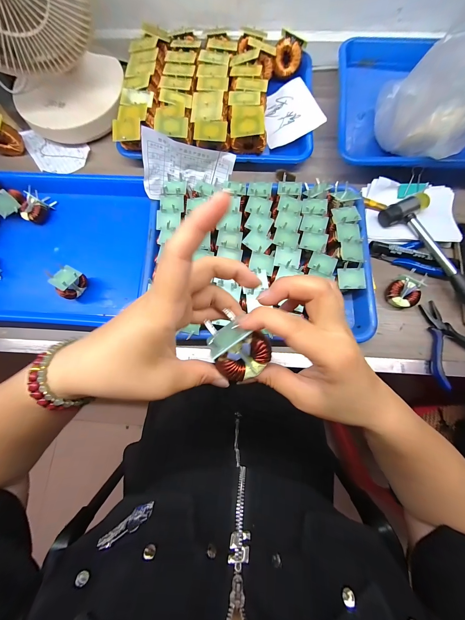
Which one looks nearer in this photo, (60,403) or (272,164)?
(60,403)

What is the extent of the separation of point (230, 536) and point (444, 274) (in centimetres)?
41.8

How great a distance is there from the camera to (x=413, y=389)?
0.660 meters

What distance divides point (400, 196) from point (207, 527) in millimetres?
497

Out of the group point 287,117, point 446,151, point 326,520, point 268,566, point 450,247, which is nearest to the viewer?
point 268,566

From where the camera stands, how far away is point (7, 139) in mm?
391

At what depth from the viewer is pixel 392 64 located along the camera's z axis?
0.385 m

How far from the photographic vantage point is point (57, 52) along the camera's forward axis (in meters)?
0.326

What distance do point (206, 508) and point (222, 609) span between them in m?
0.054

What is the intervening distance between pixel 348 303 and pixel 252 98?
13.95 inches

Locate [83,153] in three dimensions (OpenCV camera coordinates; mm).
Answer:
(-274, -288, 425)

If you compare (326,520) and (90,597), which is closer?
(90,597)

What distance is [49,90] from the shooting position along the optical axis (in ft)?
1.296

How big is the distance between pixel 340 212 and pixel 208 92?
11.20 inches

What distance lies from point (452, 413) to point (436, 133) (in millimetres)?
523

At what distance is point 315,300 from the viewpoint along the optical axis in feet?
0.493

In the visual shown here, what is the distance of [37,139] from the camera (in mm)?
428

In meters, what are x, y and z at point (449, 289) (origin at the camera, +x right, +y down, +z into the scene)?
(0.320, -0.030, 0.341)

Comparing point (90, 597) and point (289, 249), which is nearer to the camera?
point (90, 597)

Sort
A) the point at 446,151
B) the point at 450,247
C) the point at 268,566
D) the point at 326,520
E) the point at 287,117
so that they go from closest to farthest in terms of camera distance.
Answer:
1. the point at 268,566
2. the point at 326,520
3. the point at 446,151
4. the point at 450,247
5. the point at 287,117

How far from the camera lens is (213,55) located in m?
0.387

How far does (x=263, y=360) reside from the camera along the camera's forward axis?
6.90 inches

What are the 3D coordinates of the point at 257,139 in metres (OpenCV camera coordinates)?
(0.038, -0.264, 0.359)
